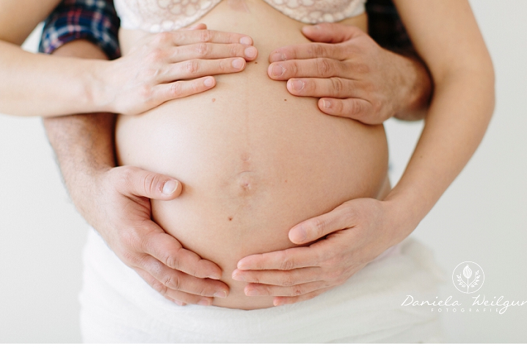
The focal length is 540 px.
The z-distance from the camera to the white towel wrap is 59.3 cm.
The z-distance from the camera to the plaid shirt at pixel (106, 24) is 71.7 cm.
The z-distance from the camera to the spot at pixel (1, 56) is 60.7 cm.
The z-distance from the camera to the spot at pixel (525, 50) is 101.1 cm.
The z-distance from the camera to the spot at pixel (305, 136) is 56.2 cm.
